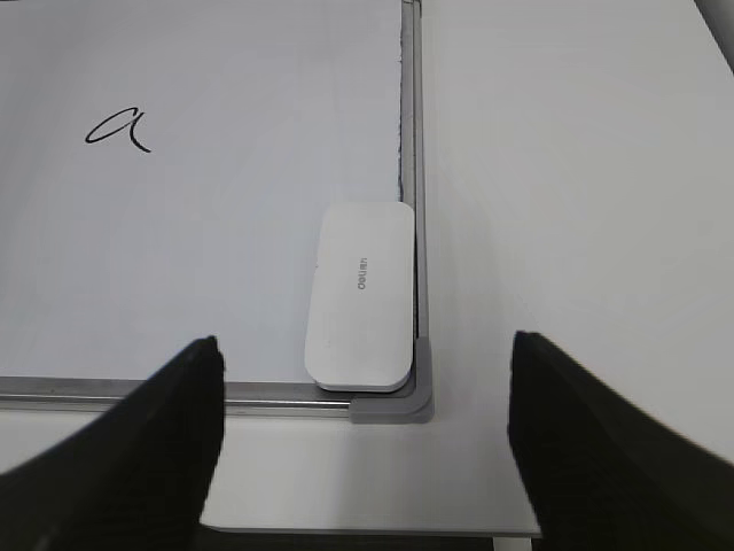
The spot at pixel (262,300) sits 37.0 cm from the camera.
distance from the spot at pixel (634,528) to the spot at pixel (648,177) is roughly 41.0 cm
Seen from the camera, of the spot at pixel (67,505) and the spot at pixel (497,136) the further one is the spot at pixel (497,136).
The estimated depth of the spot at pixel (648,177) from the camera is 42.5 cm.
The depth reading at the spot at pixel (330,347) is 31.3 cm.
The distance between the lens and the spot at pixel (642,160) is 43.5 cm.
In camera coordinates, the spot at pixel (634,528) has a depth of 6.7 cm.
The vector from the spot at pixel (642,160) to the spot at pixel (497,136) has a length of 11.1 cm.
